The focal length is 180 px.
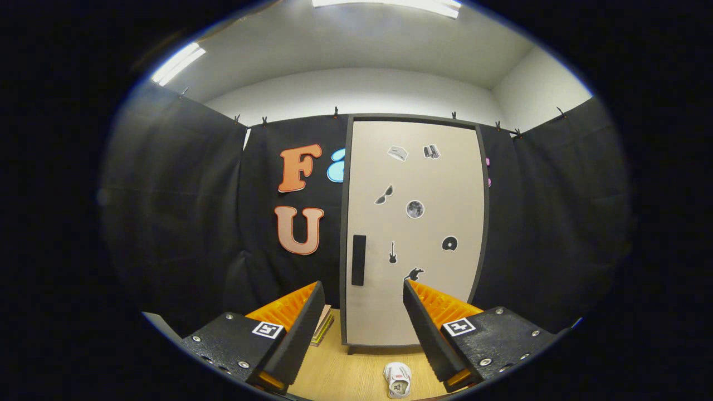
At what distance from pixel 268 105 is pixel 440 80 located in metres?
1.622

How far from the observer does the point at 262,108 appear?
1218 millimetres

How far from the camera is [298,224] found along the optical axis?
98.7 cm

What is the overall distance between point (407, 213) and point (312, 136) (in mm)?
935

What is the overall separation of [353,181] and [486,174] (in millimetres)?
349

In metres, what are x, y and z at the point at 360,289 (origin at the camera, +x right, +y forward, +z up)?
(-0.003, 0.428, -0.241)

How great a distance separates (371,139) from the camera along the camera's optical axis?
1.438 ft

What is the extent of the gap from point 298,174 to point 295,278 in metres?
0.719

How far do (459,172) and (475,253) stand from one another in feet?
0.788

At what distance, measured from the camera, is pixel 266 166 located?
41.88 inches

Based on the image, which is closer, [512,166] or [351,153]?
[351,153]

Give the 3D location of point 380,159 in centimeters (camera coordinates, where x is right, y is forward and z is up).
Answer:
(4.6, 43.3, 13.6)

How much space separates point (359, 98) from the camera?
117.5cm

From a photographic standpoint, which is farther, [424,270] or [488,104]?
[488,104]

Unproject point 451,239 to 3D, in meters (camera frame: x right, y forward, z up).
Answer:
(0.219, 0.401, -0.089)

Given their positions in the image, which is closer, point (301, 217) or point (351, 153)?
point (351, 153)

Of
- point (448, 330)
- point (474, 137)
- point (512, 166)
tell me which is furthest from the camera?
point (512, 166)

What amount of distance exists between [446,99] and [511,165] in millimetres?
834

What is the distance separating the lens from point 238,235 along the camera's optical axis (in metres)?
0.978

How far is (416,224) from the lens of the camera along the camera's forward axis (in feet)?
1.360

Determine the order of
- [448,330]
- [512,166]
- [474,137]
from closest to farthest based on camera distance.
[448,330], [474,137], [512,166]

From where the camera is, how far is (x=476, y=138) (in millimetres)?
397

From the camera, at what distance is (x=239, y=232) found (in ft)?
3.252
